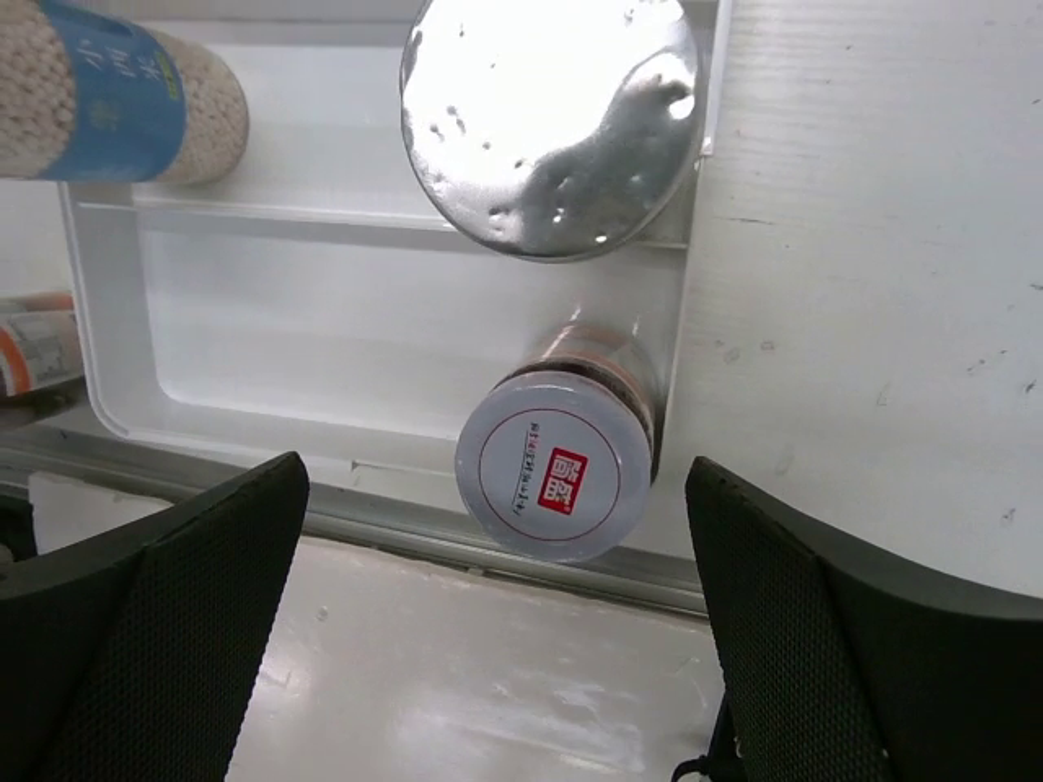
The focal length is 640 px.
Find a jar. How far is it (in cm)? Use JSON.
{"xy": [556, 448], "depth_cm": 19.3}
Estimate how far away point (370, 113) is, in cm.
27.1
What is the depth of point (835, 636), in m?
0.079
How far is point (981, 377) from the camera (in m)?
0.253
